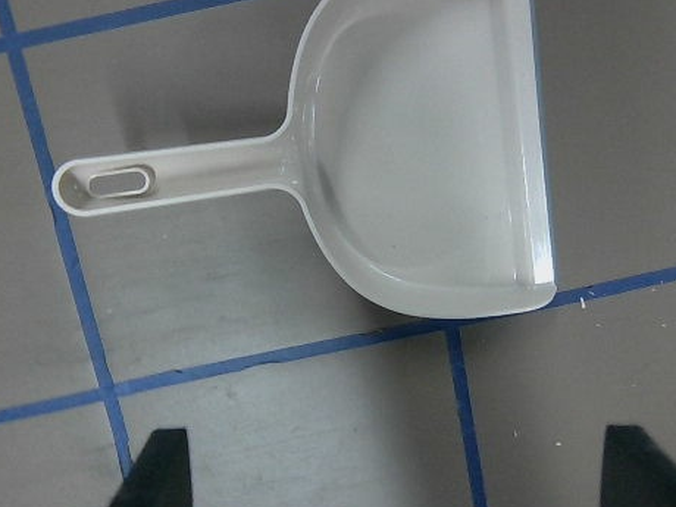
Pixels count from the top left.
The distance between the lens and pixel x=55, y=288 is 45.7 cm.
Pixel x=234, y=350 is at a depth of 46.8 cm.
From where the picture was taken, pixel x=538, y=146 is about 45.2 cm away.
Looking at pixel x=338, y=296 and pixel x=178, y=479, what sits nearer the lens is pixel x=178, y=479.
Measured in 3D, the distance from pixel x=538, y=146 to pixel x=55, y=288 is 33.3 cm.
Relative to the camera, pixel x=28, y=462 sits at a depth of 47.5 cm.
